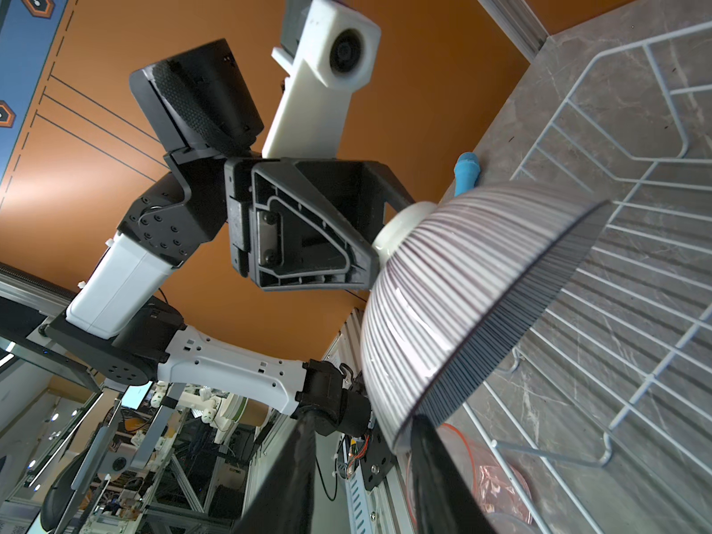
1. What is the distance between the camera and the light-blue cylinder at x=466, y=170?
Depth: 56.4 centimeters.
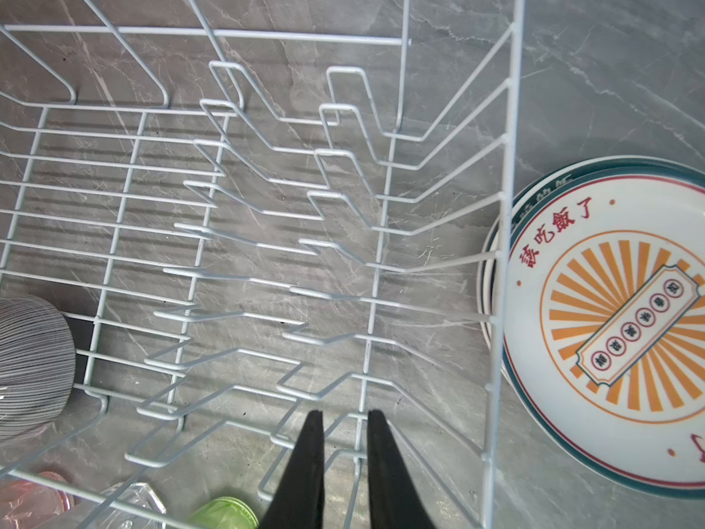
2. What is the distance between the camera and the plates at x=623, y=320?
Depth: 19.3 centimeters.
